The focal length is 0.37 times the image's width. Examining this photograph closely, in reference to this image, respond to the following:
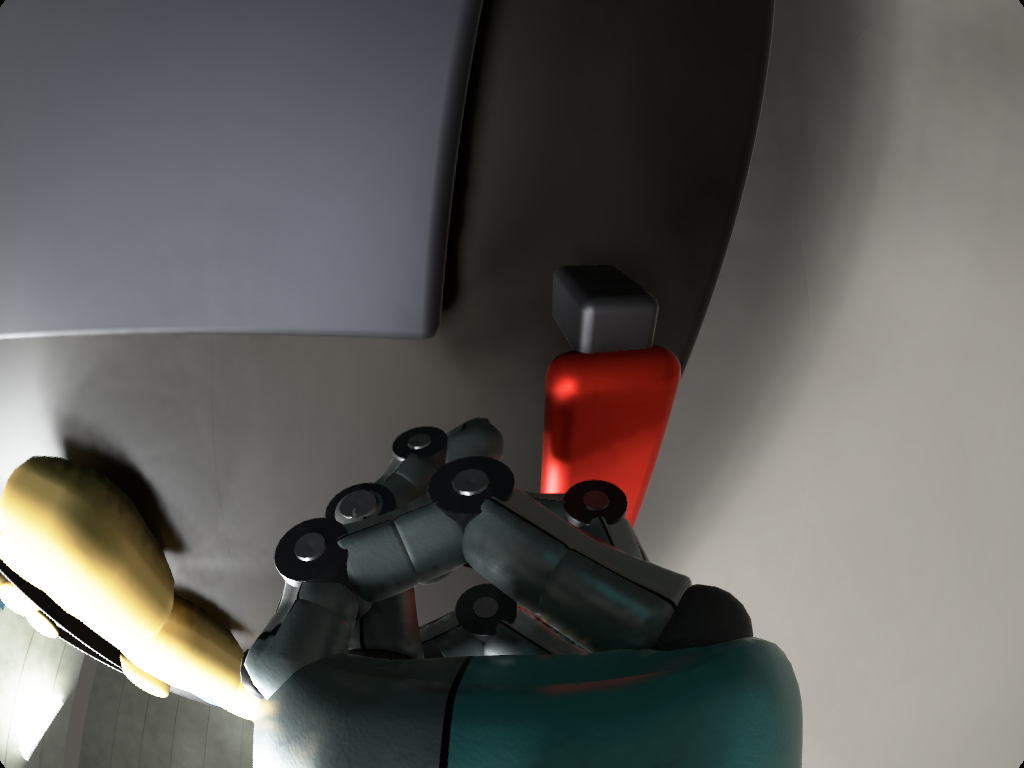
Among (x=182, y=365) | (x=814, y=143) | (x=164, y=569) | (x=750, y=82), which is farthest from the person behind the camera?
(x=814, y=143)

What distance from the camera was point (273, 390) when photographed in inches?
5.50

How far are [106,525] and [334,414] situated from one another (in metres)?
0.170

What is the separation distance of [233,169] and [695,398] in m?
0.570

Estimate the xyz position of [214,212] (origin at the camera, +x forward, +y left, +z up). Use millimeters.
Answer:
(83, 90, 52)

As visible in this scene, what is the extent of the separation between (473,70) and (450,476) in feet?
0.377

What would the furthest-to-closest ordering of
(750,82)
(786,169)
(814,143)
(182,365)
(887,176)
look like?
(786,169) → (814,143) → (887,176) → (182,365) → (750,82)

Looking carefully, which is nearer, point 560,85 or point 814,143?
point 560,85

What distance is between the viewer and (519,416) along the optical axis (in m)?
0.166

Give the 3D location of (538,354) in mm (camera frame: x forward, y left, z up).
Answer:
(150, -10, 12)

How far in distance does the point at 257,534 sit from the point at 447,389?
166 mm

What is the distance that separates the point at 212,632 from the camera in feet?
0.749

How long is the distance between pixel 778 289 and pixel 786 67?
0.299m

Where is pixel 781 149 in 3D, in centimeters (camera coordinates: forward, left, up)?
(32.0, -32.5, 28.3)

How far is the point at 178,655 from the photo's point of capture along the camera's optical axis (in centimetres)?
17.8

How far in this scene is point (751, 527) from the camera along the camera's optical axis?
0.382 metres

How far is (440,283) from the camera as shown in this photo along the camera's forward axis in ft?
0.371

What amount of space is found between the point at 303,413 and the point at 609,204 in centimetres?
14.7

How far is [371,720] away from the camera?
0.078 ft

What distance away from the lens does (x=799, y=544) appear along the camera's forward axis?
30.5 cm

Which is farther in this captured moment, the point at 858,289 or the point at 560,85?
the point at 858,289

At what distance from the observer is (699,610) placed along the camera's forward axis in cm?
3.7

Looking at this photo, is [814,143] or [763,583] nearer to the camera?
[814,143]
